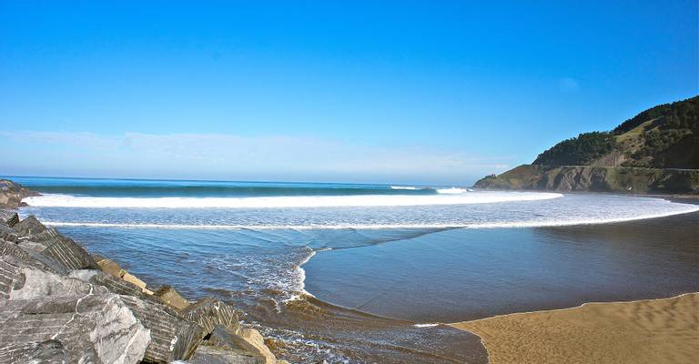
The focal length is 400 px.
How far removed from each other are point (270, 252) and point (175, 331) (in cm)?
785

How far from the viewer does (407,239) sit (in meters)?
13.2

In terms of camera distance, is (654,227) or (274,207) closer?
(654,227)

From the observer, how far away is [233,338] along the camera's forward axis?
367cm

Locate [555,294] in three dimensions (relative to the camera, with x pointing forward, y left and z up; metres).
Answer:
(7.34, -3.81, -2.08)

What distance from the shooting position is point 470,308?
6.47 meters

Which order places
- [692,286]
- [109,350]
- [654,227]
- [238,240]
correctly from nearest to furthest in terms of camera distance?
1. [109,350]
2. [692,286]
3. [238,240]
4. [654,227]

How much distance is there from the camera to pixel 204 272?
822 centimetres

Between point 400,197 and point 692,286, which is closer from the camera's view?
point 692,286

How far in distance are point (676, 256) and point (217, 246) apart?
1291 cm

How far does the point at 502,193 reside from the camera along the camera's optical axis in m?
62.9

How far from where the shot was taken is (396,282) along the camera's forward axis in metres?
7.88

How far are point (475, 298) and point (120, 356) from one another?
5879 mm

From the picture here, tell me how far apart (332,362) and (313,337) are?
0.76 metres

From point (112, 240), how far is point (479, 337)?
10893 millimetres

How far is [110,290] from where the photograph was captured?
364cm

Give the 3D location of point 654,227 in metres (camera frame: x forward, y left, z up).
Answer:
(17.66, -13.58, -2.00)

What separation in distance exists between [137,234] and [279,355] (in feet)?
34.8

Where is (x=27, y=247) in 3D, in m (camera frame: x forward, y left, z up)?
(4.75, 3.85, -0.79)

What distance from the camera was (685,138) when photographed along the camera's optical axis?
69625mm

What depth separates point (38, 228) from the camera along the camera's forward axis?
19.6 feet

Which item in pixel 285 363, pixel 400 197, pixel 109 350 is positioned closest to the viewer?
pixel 109 350

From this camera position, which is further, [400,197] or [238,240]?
[400,197]
